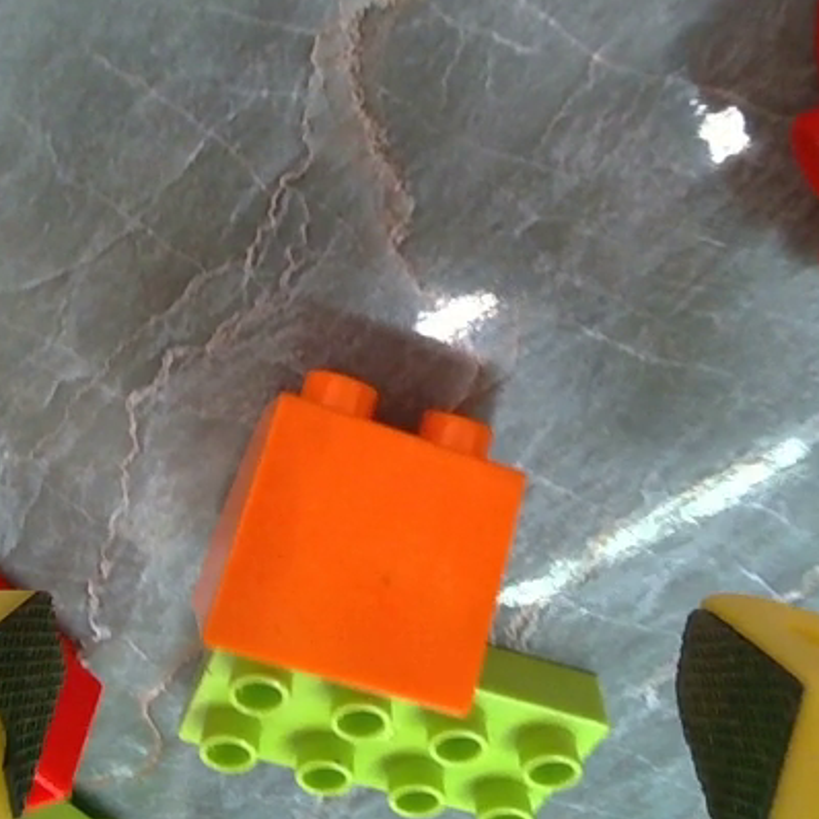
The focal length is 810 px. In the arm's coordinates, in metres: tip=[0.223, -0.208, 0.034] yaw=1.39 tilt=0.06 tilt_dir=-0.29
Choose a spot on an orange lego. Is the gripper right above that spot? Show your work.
Orange lego: pixel (365, 554)
Spot straight below the gripper: (368, 628)
Error right in the image ≈ -0.001 m
Error up in the image ≈ 0.009 m
Image right, in the arm's axes = (cos(yaw), sin(yaw)) = (cos(1.39), sin(1.39)) = (0.180, 0.984)
Image up, in the arm's axes = (-sin(yaw), cos(yaw)) = (-0.984, 0.180)
Move = error right × image right + error up × image up = -0.001 × (0.180, 0.984) + 0.009 × (-0.984, 0.180) = (-0.009, 0.001) m
Target = tip + move = (0.223, -0.208) + (-0.009, 0.001) = (0.214, -0.207) m
Distance to move = √((-0.009)² + 0.001²) = 0.009 m
Lined up (within 0.02 m)? 0.009 < 0.02, so yes
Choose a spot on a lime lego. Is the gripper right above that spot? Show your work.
Lime lego: pixel (400, 739)
Spot straight below the gripper: (368, 628)
Error right in the image ≈ 0.004 m
Error up in the image ≈ -0.046 m
Image right, in the arm's axes = (cos(yaw), sin(yaw)) = (cos(1.39), sin(1.39)) = (0.180, 0.984)
Image up, in the arm's axes = (-sin(yaw), cos(yaw)) = (-0.984, 0.180)
Move = error right × image right + error up × image up = 0.004 × (0.180, 0.984) + (-0.046) × (-0.984, 0.180) = (0.046, -0.004) m
Target = tip + move = (0.223, -0.208) + (0.046, -0.004) = (0.269, -0.212) m
Distance to move = √(0.046² + (-0.004)²) = 0.046 m
Lined up (within 0.02 m)? 0.046 ≥ 0.02, so no
